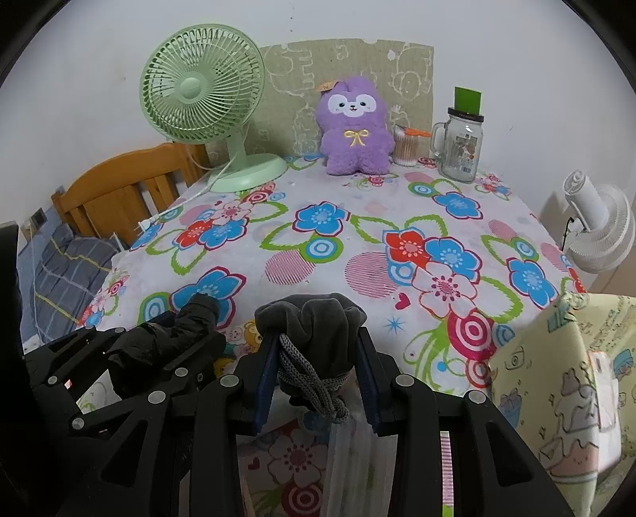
Q1. Compute the depth of the grey fabric drawstring pouch at (314, 314) in camera coordinates. Report lengths in inches. Answer in a sentence.
A1. The grey fabric drawstring pouch at (314, 314) sits about 4.4 inches away.

Q2. Compute the depth of the spot at (409, 158) in camera coordinates. Report lengths in inches. Answer in a sentence.
A2. The spot at (409, 158) sits about 17.3 inches away.

Q3. Compute the depth of the spot at (377, 313) in camera coordinates. Report lengths in inches. Answer in a sentence.
A3. The spot at (377, 313) sits about 8.1 inches away.

Q4. Compute the depth of the spot at (356, 173) in camera coordinates. Report lengths in inches. Answer in a sentence.
A4. The spot at (356, 173) sits about 16.9 inches away.

